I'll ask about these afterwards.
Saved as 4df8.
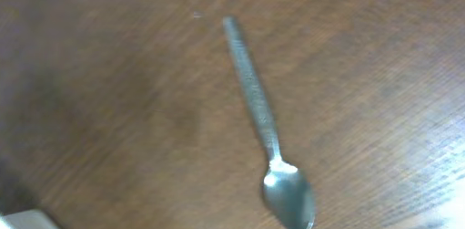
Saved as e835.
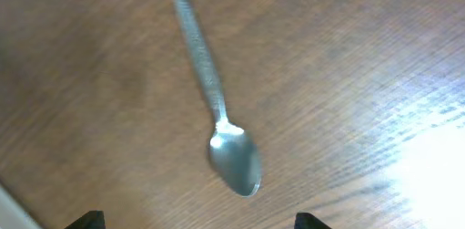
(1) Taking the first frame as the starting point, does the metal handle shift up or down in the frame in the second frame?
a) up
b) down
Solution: a) up
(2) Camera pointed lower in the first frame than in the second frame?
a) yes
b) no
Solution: b) no
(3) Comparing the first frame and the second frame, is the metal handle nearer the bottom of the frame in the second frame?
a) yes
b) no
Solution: b) no
